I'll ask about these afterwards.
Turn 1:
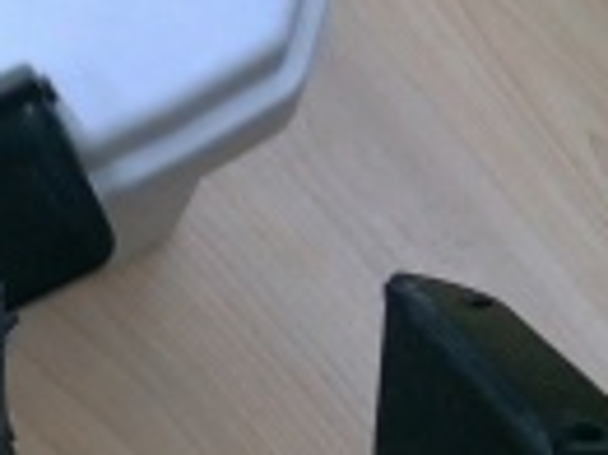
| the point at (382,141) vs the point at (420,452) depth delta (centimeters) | 23.0 |
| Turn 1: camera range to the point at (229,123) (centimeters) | 17.0 |
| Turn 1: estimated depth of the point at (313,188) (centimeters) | 31.6 |
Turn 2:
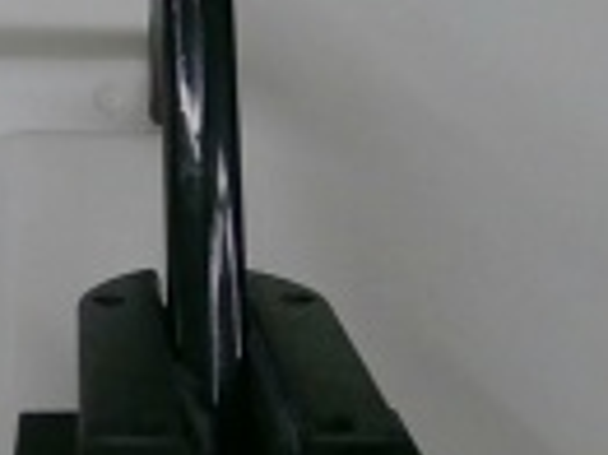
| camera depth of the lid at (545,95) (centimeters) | 17.3 |
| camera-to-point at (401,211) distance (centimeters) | 15.8 |
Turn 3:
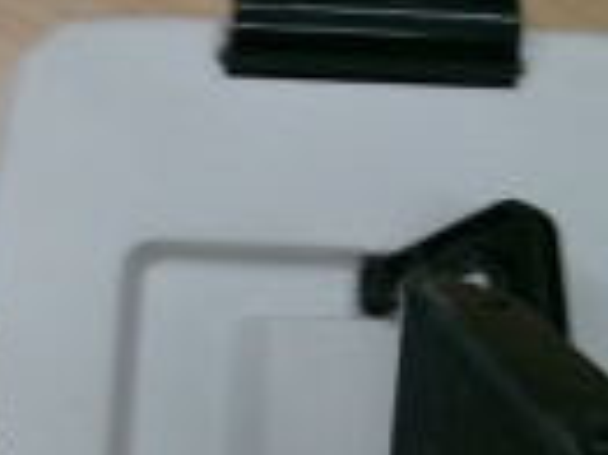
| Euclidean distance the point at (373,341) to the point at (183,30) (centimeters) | 8.7 |
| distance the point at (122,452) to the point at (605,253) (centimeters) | 11.4 |
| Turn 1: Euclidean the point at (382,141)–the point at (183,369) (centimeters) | 9.5 |
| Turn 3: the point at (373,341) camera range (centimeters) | 22.2 |
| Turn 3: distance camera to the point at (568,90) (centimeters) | 25.2 |
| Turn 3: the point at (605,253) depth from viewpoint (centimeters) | 23.7 |
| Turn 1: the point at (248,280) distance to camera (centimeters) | 30.5 |
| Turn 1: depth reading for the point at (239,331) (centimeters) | 30.0 |
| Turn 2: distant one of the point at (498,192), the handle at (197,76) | point at (498,192) |
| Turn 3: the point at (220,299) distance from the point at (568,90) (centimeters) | 9.6 |
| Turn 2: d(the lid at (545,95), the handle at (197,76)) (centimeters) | 9.4 |
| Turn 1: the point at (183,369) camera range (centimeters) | 29.4 |
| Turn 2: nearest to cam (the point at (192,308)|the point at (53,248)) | point at (192,308) |
